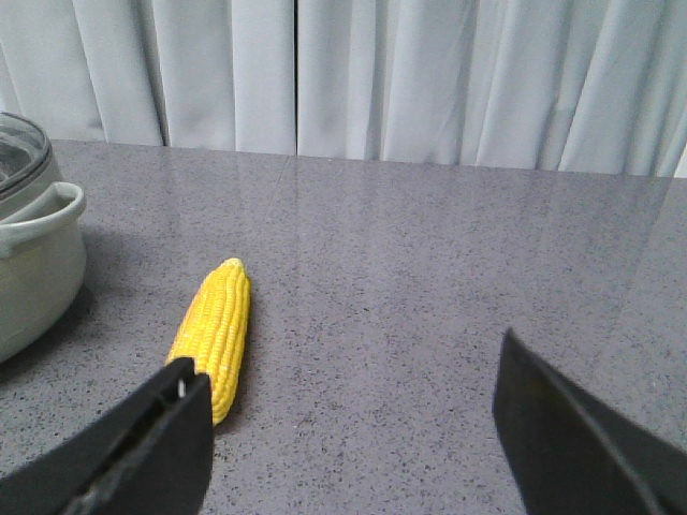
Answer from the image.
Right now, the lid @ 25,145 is 43 centimetres from the gripper tips.
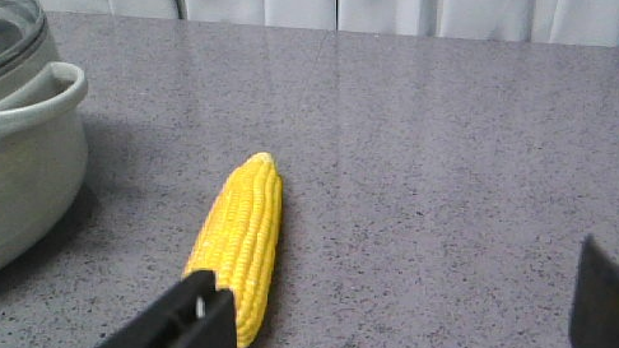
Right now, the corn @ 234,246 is 27 centimetres from the gripper tips.
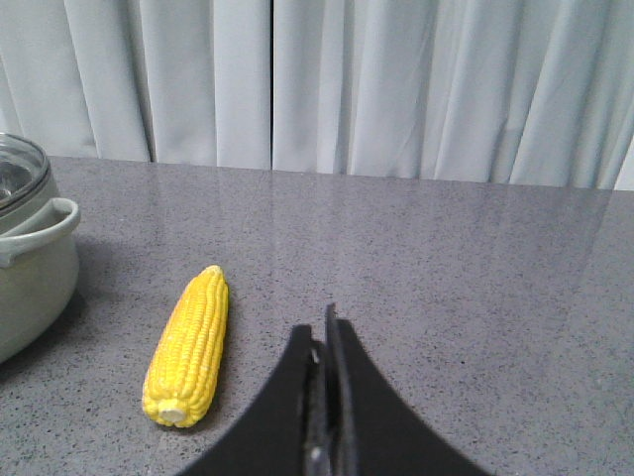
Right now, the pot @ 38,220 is 34 centimetres from the gripper tips.
